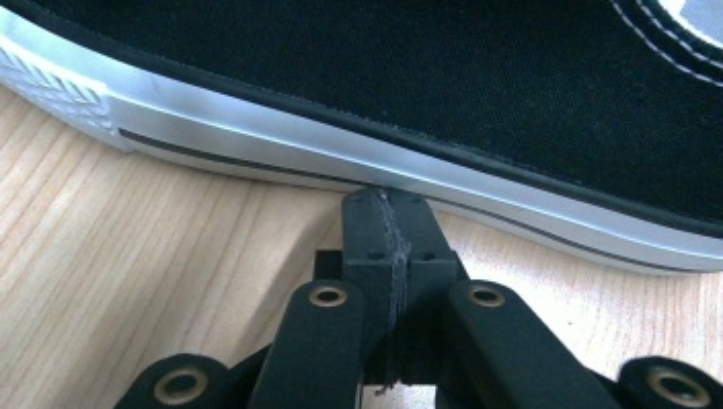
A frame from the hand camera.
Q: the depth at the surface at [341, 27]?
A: It's roughly 0.099 metres from the lens.
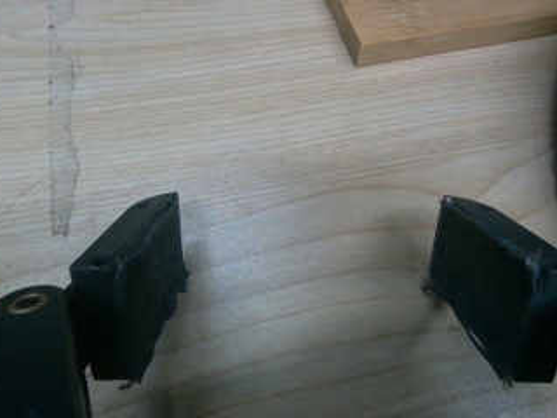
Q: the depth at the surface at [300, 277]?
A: It's roughly 0.105 metres from the lens.
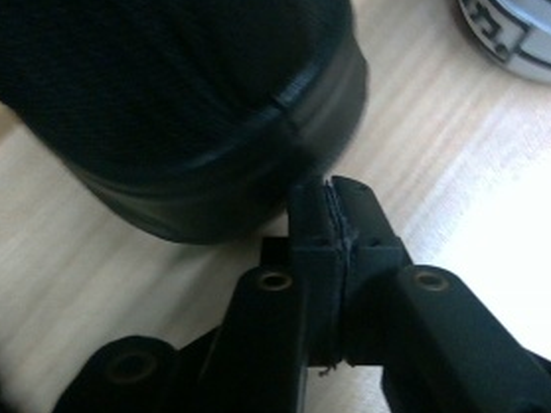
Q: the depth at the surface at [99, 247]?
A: It's roughly 0.135 metres from the lens.
